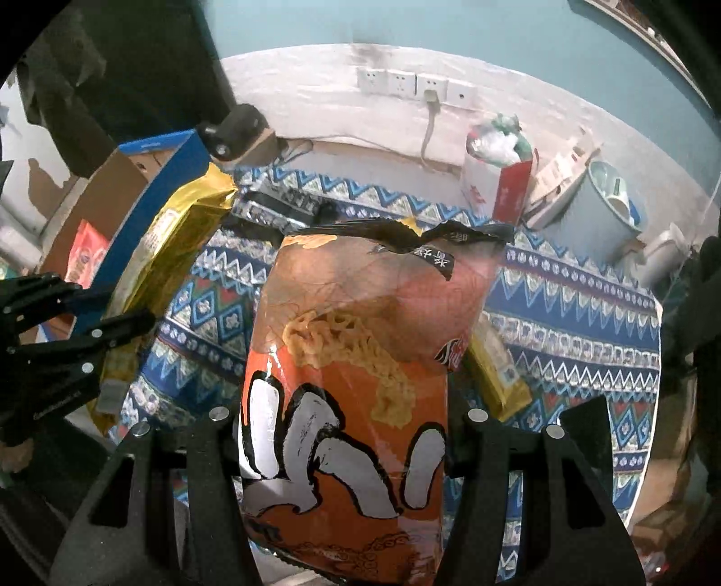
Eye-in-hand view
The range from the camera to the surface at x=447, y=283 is 0.09 metres.
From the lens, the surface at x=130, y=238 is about 0.22 metres away.
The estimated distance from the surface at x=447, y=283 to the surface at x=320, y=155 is 0.97 metres.
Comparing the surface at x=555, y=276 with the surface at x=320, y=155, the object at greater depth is the surface at x=320, y=155.
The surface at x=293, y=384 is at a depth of 0.07 metres.
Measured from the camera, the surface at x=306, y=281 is 0.09 metres away.
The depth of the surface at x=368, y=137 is 0.82 metres.
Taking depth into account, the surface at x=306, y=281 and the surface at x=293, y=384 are 0.03 metres apart.
